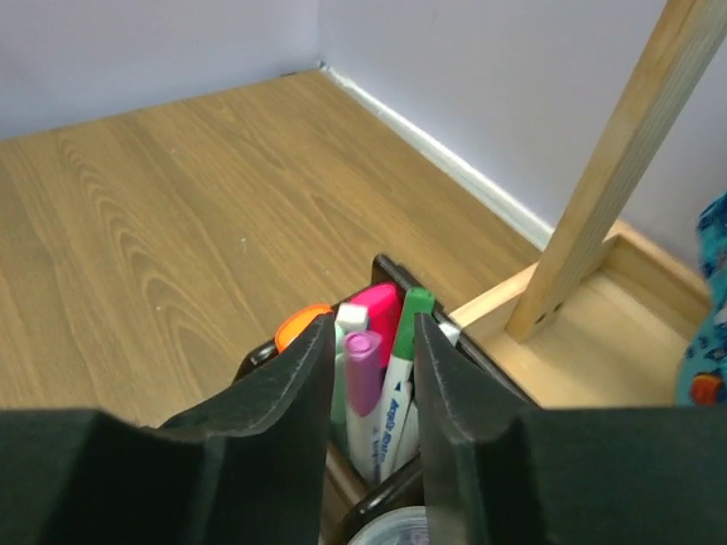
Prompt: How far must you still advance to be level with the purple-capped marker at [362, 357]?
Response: About 0.8 cm.

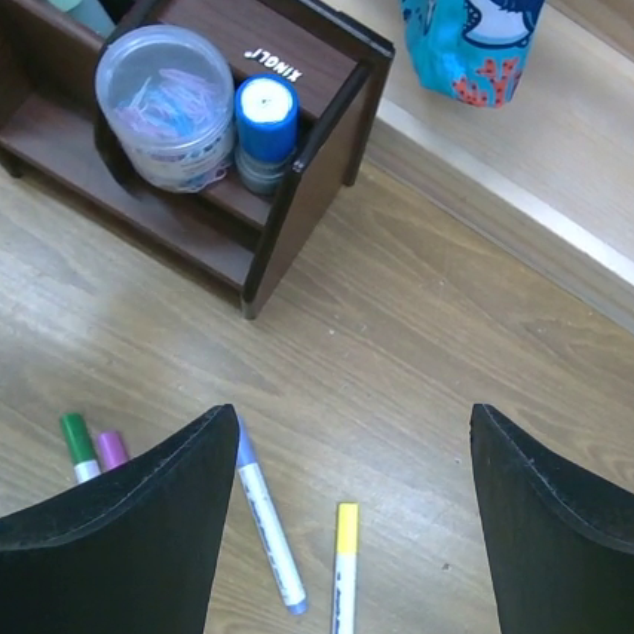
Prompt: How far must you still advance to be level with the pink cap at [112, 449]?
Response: About 9.2 cm.

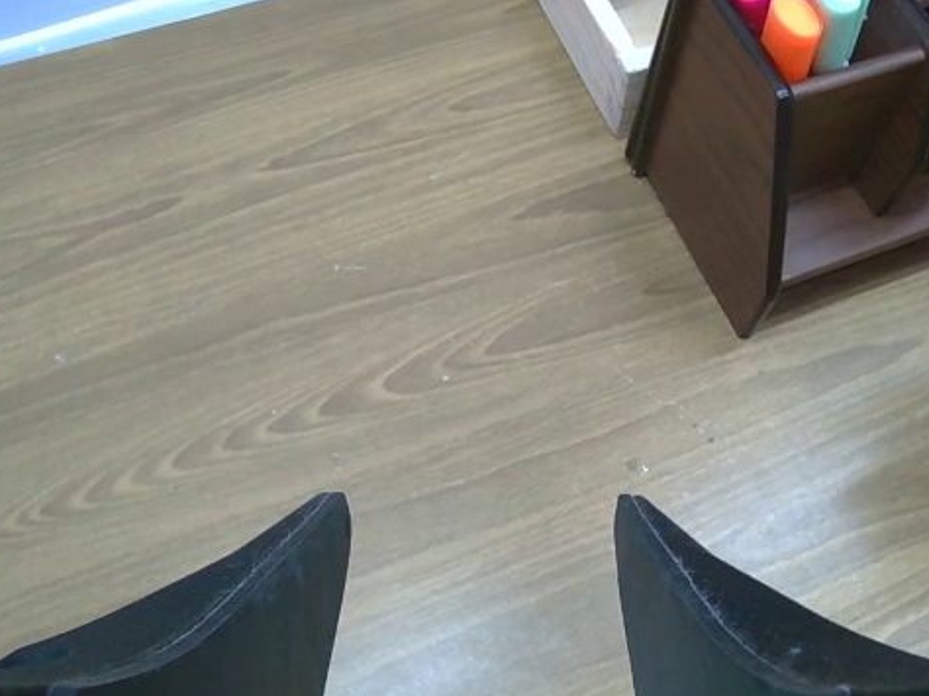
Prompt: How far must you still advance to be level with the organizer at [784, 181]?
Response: About 21.3 cm.

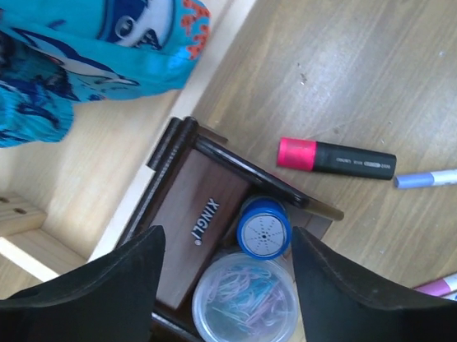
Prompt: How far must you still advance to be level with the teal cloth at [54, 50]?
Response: About 5.7 cm.

